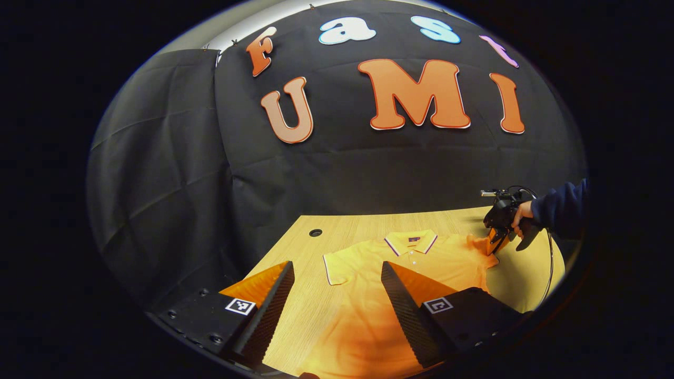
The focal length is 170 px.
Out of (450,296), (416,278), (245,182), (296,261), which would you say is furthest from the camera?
(245,182)

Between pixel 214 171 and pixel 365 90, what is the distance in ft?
2.725

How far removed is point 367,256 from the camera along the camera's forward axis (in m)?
0.472

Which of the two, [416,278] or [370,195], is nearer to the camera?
[416,278]

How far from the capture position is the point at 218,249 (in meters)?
0.709

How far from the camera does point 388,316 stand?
25.9 centimetres

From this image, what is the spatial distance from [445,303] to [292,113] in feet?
2.370

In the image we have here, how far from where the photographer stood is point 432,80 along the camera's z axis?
359 mm

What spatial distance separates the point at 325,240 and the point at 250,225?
541mm

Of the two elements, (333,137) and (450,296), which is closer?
(450,296)

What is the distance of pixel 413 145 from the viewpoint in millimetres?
521

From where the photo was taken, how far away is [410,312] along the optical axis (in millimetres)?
70

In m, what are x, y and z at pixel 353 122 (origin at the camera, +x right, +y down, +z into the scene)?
(0.057, -0.284, 0.539)

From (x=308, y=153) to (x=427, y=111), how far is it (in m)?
0.481

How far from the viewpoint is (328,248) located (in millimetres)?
564

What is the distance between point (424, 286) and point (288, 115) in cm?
71.3

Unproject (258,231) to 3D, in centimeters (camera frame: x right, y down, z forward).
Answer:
(-45.8, 25.0, 89.1)

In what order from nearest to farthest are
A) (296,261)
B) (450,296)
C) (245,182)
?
1. (450,296)
2. (296,261)
3. (245,182)

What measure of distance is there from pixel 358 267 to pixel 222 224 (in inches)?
30.12

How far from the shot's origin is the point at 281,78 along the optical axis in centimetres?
51.8

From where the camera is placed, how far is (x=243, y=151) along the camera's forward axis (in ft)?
2.393

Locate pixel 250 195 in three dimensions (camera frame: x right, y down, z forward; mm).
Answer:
(-466, 11, 823)

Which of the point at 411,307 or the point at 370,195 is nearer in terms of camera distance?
the point at 411,307
